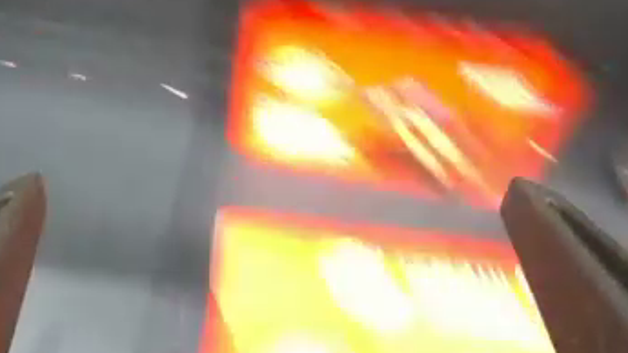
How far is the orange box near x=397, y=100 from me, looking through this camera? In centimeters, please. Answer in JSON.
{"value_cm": 36.5}
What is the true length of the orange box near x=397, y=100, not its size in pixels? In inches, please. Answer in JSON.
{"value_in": 8.7}
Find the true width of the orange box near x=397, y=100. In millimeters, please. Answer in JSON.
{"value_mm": 108}
